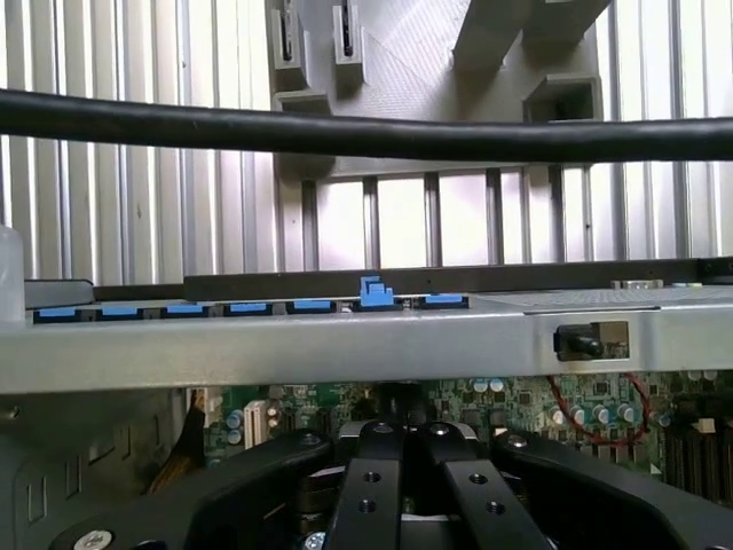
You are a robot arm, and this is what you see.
### What depth would a depth sensor at the camera report for the spot at pixel (175, 63) in millimeters?
Around 291 mm

### Along the viewing direction, how far away is the spot at pixel (588, 245) in millimeters?
Around 287 mm

### What's the camera depth reading for the spot at pixel (653, 449) in millimeters?
Around 265 mm

### In this picture, how far from the camera is the spot at pixel (204, 38) in millimeters?
Around 290 mm

### What is the Euclidean distance between the spot at pixel (175, 63) and the spot at pixel (653, 449) in millimeters?
Around 382 mm

